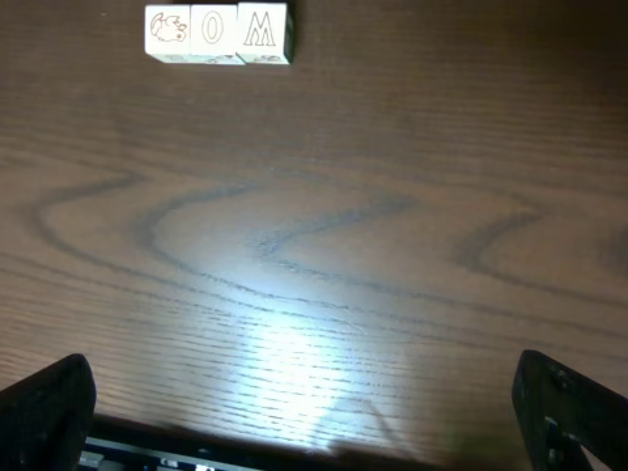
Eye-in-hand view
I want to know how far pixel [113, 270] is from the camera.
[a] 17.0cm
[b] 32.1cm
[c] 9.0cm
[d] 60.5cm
[b] 32.1cm
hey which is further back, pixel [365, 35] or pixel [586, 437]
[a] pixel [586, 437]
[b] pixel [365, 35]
[b] pixel [365, 35]
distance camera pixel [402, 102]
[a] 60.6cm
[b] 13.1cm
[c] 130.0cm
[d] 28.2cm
[d] 28.2cm
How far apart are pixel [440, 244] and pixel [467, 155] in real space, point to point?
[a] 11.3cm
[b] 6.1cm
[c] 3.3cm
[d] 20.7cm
[b] 6.1cm
